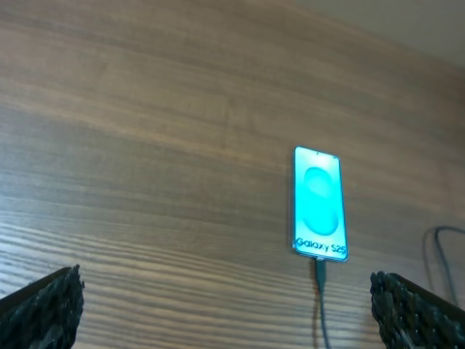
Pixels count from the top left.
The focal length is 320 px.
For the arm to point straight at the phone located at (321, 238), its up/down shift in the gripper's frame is 0.156 m down.
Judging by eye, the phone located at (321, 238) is 0.367 m from the camera.
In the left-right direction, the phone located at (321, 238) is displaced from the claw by 0.102 m to the right.
